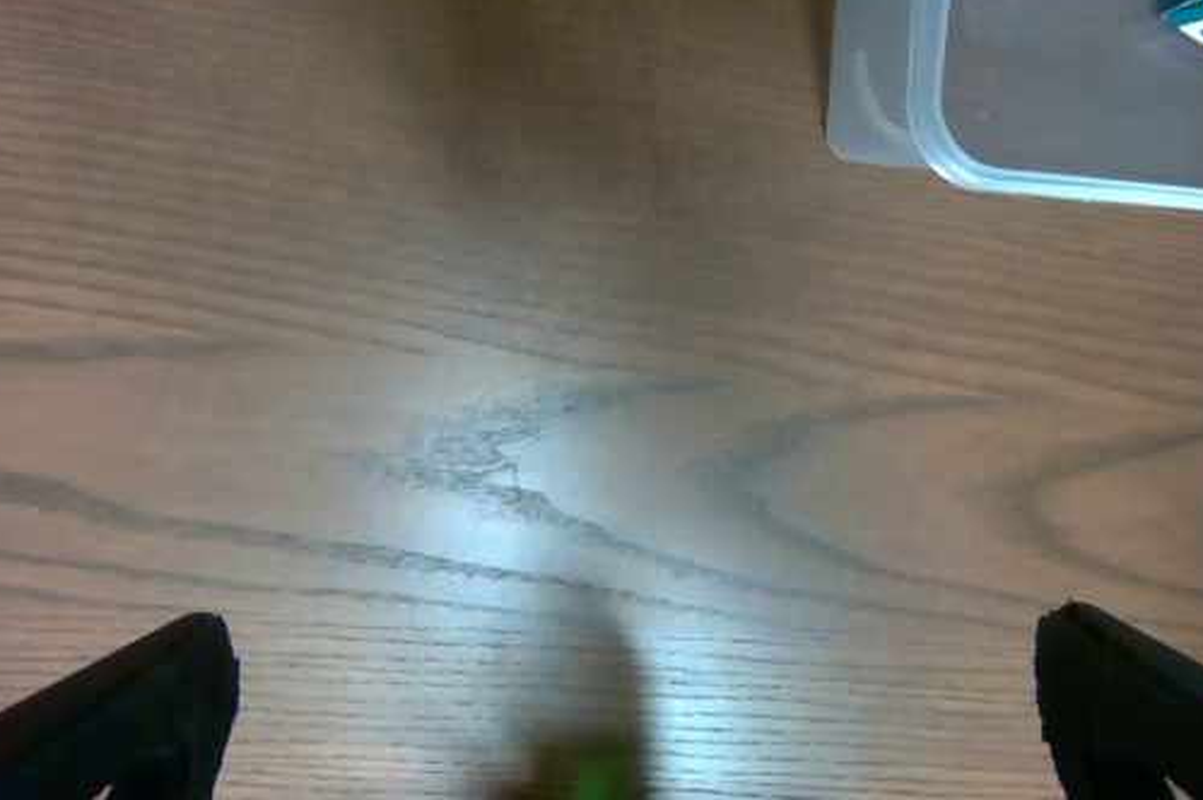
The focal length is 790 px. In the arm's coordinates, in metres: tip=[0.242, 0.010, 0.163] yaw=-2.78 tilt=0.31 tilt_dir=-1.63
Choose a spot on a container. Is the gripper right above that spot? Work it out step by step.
Container: pixel (1023, 80)
Spot straight below the gripper: (592, 377)
Offset right in the image ~ 0.146 m
Offset up in the image ~ 0.101 m
Image right, in the arm's axes = (cos(yaw), sin(yaw)) = (cos(-2.78), sin(-2.78)) = (-0.935, -0.354)
Image up, in the arm's axes = (-sin(yaw), cos(yaw)) = (0.354, -0.935)
Move = offset right * image right + offset up * image up = 0.146 * (-0.935, -0.354) + 0.101 * (0.354, -0.935) = (-0.101, -0.146) m
New position = tip + move = (0.242, 0.010) + (-0.101, -0.146) = (0.141, -0.136) m
Distance to move = sqrt((-0.101)**2 + (-0.146)**2) = 0.178 m
Lined up (within 0.02 m)? 0.178 >= 0.02, so no
